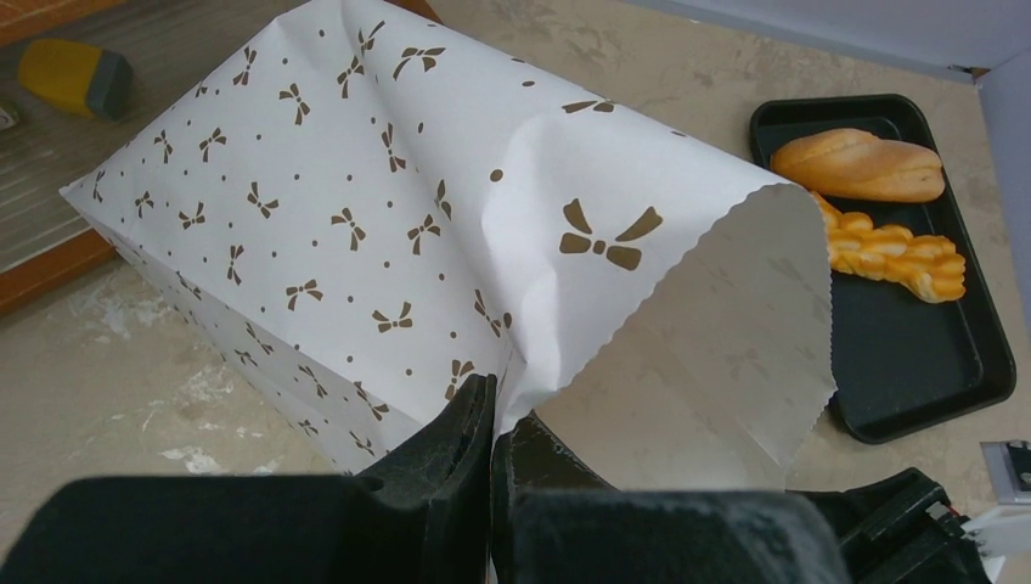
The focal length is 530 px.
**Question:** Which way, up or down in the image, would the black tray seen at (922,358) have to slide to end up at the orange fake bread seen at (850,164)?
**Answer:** Up

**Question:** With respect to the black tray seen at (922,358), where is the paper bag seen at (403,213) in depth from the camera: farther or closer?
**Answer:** Closer

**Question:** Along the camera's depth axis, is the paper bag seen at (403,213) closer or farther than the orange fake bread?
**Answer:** Closer

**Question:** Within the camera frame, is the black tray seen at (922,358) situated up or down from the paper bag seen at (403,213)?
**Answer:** Down

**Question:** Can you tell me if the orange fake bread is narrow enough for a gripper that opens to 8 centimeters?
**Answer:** Yep

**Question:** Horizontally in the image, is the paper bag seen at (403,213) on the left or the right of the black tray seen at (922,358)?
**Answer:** Left

